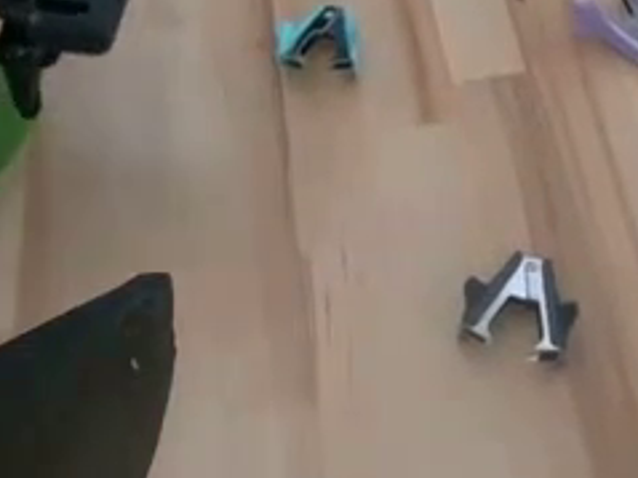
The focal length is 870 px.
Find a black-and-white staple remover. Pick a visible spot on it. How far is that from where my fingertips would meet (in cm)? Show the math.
Where the fingertips would meet: pixel (496, 306), depth ≈ 10.9 cm
Black-and-white staple remover: pixel (521, 284), depth ≈ 39.8 cm
Forward = object depth − fingertip depth = 39.8 − 10.9 = 28.9 cm
Right of the fingertips ≈ 4.0 cm
Down from the fingertips ≈ 3.9 cm
Total distance = √(forward² + right² + down²) = √(28.9² + 4.0² + 3.9²) = 29.4 cm
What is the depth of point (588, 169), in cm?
44.7
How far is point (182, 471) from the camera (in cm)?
37.2
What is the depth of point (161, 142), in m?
0.47
